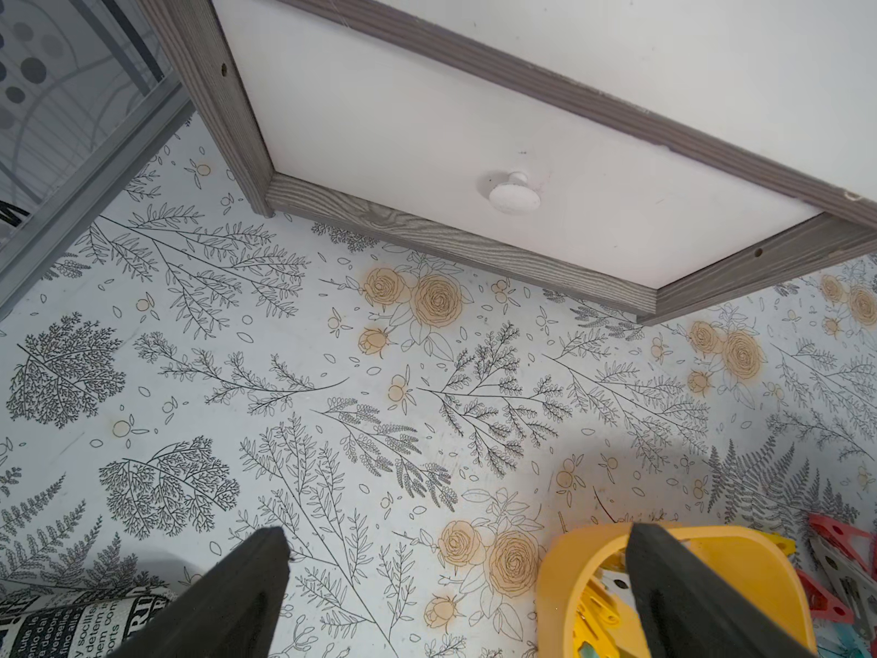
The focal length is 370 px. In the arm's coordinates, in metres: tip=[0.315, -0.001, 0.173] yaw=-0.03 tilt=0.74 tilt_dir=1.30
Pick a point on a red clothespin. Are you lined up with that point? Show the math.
Red clothespin: at (826, 606)
Going straight down, the gripper lands at: (399, 471)
Error right in the image ≈ 0.333 m
Error up in the image ≈ -0.102 m
Image right, in the arm's axes = (cos(yaw), sin(yaw)) = (cos(-0.03), sin(-0.03)) = (1.000, -0.030)
Image up, in the arm's axes = (-sin(yaw), cos(yaw)) = (0.030, 1.000)
Move = error right * image right + error up * image up = 0.333 * (1.000, -0.030) + (-0.102) * (0.030, 1.000) = (0.330, -0.112) m
Target = tip + move = (0.315, -0.001) + (0.330, -0.112) = (0.645, -0.113) m
Length of the move = sqrt(0.330^2 + (-0.112)^2) = 0.348 m
Lined up (within 0.02 m)? 0.348 >= 0.02, so no
